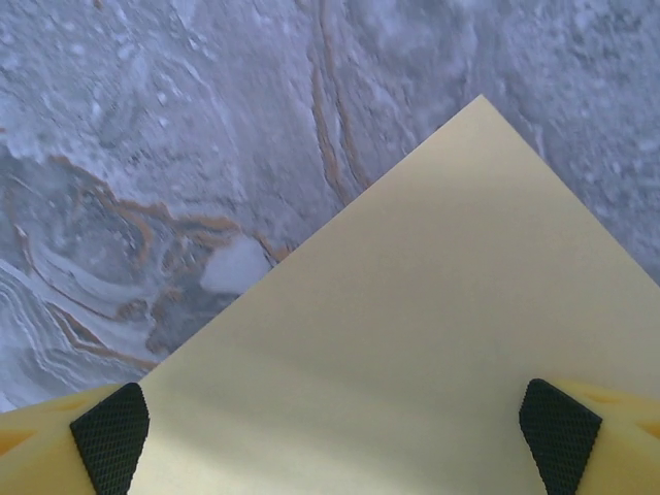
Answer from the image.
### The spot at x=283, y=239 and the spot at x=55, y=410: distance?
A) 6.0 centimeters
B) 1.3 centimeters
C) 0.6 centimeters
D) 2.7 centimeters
A) 6.0 centimeters

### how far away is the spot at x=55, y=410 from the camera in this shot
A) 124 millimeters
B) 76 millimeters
B) 76 millimeters

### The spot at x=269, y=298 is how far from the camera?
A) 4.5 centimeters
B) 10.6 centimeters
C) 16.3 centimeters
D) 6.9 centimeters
B) 10.6 centimeters

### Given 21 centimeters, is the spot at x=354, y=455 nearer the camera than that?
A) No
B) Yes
B) Yes

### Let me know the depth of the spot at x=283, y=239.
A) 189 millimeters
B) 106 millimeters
B) 106 millimeters

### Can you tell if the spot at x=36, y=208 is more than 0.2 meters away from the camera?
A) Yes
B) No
B) No

